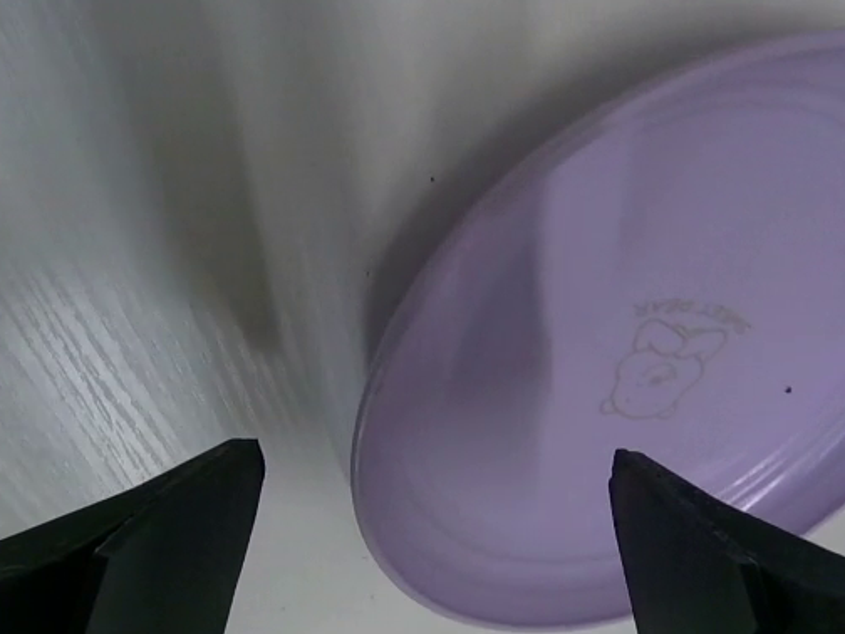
Tell me the sideways offset of the purple plate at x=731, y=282 relative to the end effector. Give it in cm.
=> 8.4 centimeters right.
How far away from the viewer does the purple plate sit, in cm?
=> ~18.9 centimeters.
